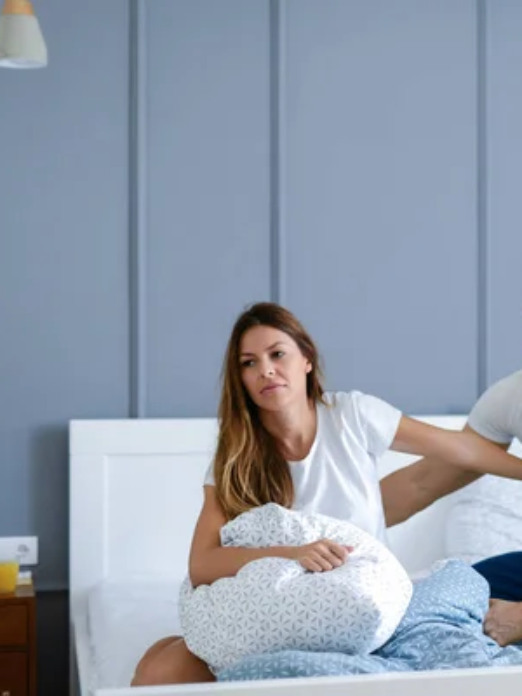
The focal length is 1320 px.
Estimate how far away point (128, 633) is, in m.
2.936
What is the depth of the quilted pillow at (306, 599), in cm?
189.5
